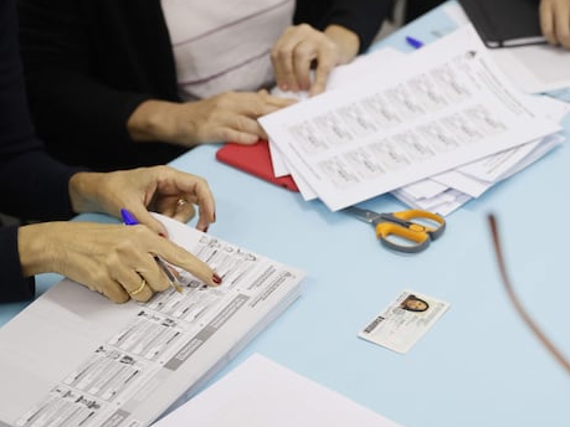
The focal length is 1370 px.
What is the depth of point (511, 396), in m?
1.154
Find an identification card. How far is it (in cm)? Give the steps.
Location: (404, 320)
Edge pixels: (363, 339), (442, 301)
Size in the image = √((442 - 363)² + (339 - 301)²) = 88 px
Real size ≈ 8.0 cm
Distance from the camera = focal length · real size / size in the image = 1370 · 8.0 / 88 = 124.5 cm
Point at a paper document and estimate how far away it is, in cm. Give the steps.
Location: (404, 123)
Edge pixels: (285, 158), (518, 91)
Size in the image = √((518 - 285)² + (158 - 91)²) = 242 px
Real size ≈ 26.0 cm
Distance from the camera = focal length · real size / size in the image = 1370 · 26.0 / 242 = 147.2 cm
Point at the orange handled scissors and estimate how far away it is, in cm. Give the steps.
Location: (402, 227)
Edge pixels: (344, 211), (440, 235)
Size in the image = √((440 - 344)² + (235 - 211)²) = 99 px
Real size ≈ 9.6 cm
Distance from the camera = focal length · real size / size in the image = 1370 · 9.6 / 99 = 132.8 cm
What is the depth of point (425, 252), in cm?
131.5
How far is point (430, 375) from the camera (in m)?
1.177
